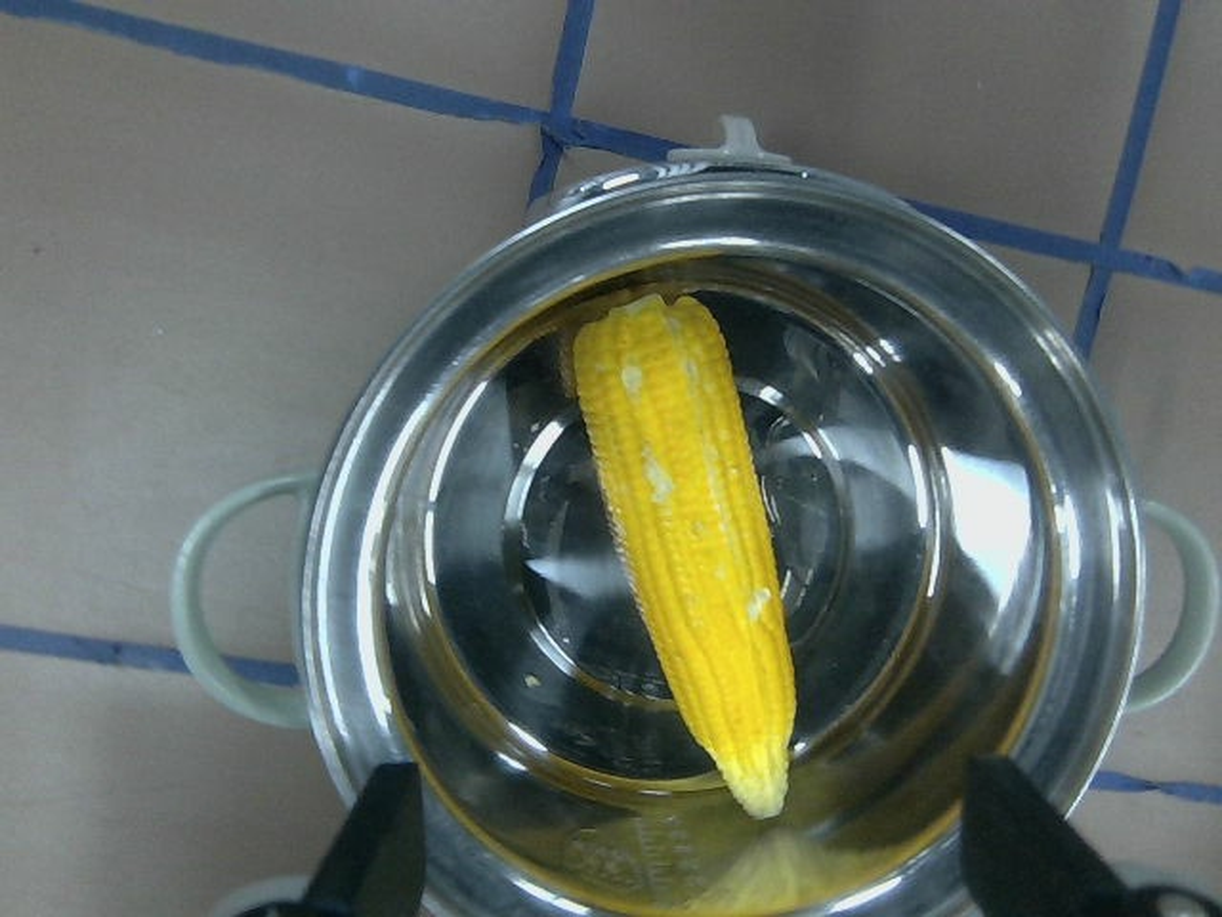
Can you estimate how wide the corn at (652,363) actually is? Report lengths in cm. 4.8 cm.
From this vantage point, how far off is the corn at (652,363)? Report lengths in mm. 275 mm.
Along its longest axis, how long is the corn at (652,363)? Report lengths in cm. 18.5 cm.
